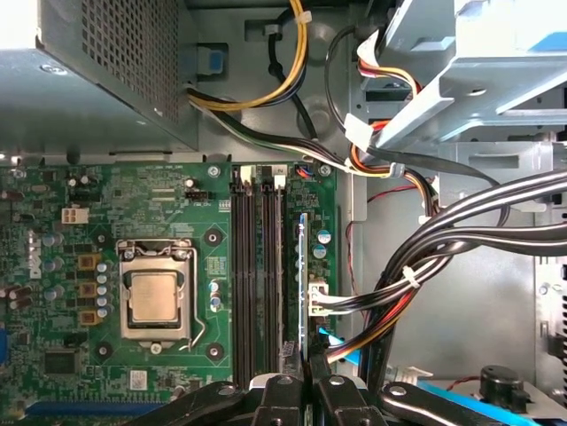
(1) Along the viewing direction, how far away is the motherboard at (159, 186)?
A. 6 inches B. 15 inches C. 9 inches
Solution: C.
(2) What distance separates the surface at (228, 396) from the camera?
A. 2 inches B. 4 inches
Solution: B.
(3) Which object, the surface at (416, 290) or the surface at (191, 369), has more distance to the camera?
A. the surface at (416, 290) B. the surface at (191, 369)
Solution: B.
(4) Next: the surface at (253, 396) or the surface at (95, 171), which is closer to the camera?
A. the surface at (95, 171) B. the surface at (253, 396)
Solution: B.
